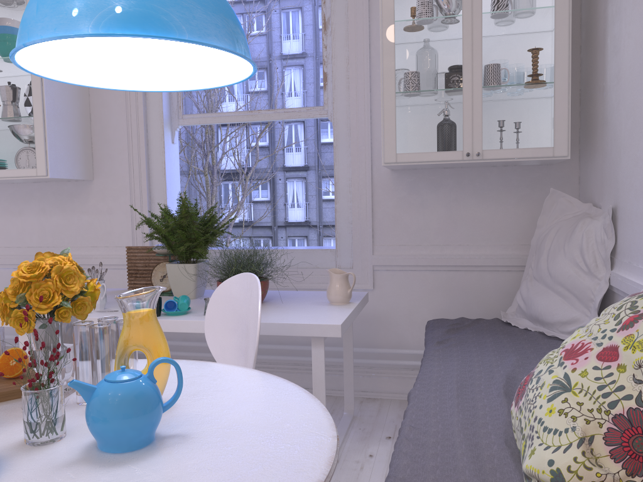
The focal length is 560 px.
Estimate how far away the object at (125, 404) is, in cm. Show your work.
Edge pixels: (85, 418), (182, 389)
True size ≈ 19.2 cm
Size in pixels = √((182 - 85)² + (418 - 389)²) = 101 px
Depth = focal length · true size / size in pixels = 560 · 19.2 / 101 = 106.5 cm
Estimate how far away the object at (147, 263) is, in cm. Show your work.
Edge pixels: (126, 259), (175, 259)
True size ≈ 26.4 cm
Size in pixels = 175 - 126 = 49 px
Depth = focal length · true size / size in pixels = 560 · 26.4 / 49 = 301.7 cm
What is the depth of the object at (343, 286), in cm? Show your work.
Edge pixels: (338, 268), (338, 304)
True size ≈ 16.3 cm
Size in pixels = 304 - 268 = 36 px
Depth = focal length · true size / size in pixels = 560 · 16.3 / 36 = 253.6 cm
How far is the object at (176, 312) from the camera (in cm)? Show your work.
Edge pixels: (161, 312), (190, 310)
True size ≈ 12.0 cm
Size in pixels = √((190 - 161)² + (312 - 310)²) = 29 px
Depth = focal length · true size / size in pixels = 560 · 12.0 / 29 = 231.7 cm
